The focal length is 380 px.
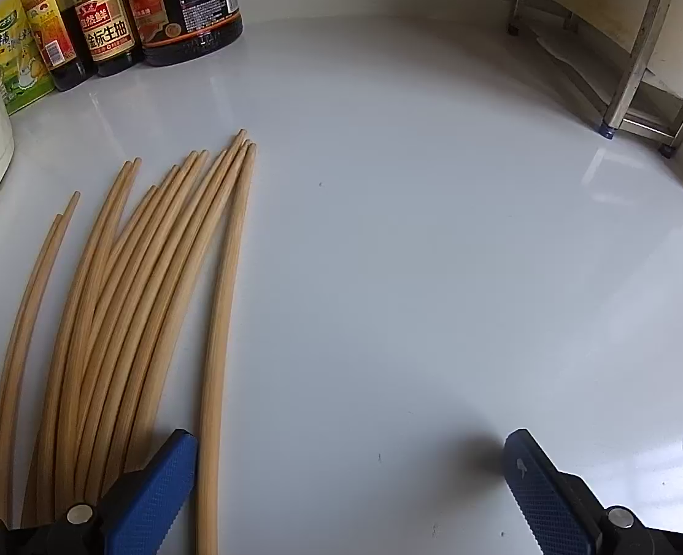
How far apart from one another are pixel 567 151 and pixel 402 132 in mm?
107

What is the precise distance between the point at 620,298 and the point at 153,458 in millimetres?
191

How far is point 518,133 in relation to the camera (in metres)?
0.20

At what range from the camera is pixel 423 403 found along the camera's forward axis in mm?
116

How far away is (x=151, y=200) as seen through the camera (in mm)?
171

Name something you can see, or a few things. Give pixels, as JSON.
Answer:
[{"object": "metal rack", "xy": [650, 27]}]

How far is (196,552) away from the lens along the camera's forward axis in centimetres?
8.7

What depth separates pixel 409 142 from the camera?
19.4cm

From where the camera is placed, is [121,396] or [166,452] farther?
[121,396]

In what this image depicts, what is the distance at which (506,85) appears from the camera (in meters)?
0.25

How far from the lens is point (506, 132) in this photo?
0.671ft

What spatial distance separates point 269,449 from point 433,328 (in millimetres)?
70

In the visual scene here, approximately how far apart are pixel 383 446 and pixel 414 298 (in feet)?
0.18

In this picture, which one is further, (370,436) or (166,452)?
(370,436)

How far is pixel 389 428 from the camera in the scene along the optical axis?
4.39 inches

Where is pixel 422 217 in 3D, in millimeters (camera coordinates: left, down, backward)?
(-35, -27, -162)

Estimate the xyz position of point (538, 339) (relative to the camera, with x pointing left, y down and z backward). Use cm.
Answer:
(-7.5, 2.1, -12.8)

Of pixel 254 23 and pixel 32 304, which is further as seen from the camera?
pixel 254 23
